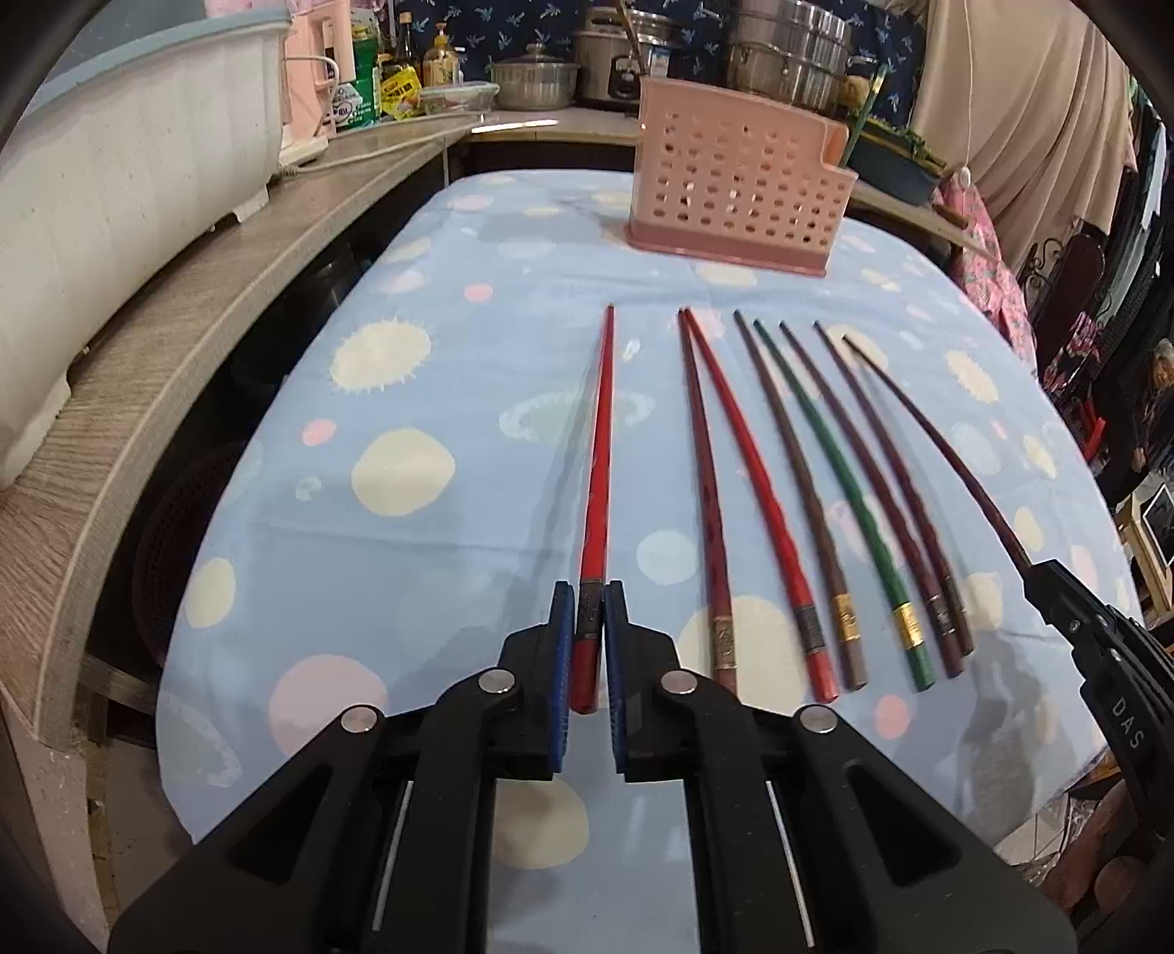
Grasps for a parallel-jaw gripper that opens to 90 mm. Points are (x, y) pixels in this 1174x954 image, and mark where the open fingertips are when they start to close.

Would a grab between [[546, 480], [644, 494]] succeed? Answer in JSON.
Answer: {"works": true}

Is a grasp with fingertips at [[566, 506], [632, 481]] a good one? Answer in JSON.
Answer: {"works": true}

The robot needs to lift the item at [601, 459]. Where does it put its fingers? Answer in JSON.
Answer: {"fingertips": [[532, 490], [658, 484]]}

